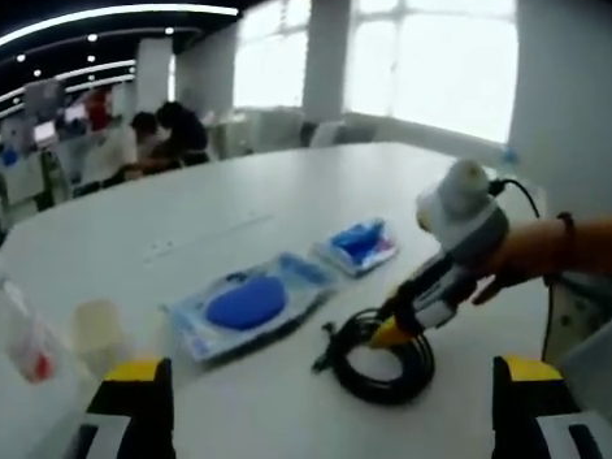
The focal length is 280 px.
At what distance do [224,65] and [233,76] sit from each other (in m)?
0.392

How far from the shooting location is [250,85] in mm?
3767

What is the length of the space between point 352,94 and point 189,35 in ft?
14.967

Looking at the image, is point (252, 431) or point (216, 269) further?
point (216, 269)

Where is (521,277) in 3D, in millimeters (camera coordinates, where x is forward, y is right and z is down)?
(196, 200, 43)

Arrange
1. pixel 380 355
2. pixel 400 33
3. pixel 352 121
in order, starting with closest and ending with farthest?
pixel 380 355, pixel 400 33, pixel 352 121

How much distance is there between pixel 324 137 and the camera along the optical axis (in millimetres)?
1498

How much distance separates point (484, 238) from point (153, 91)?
587.4cm

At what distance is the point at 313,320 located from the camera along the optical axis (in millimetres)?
320

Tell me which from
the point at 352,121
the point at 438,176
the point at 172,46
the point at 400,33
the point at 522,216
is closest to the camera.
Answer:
the point at 522,216

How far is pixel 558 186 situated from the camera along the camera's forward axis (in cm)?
147.0

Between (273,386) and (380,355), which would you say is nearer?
(273,386)

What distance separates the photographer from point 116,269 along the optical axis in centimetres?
38.9

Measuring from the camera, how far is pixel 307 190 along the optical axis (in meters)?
0.767

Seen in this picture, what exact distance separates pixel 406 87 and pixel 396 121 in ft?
1.158

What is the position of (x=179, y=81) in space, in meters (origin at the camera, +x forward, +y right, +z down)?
(5.158, -2.922, -3.371)

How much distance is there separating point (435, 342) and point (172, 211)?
2.006 feet

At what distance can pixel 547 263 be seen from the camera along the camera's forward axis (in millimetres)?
181

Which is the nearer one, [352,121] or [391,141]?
[391,141]

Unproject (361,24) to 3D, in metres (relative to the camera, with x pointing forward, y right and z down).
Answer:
(2.287, 0.528, -2.190)

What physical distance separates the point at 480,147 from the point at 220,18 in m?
4.663

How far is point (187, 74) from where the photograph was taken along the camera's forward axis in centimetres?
492.3

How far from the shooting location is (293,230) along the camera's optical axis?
0.536 metres
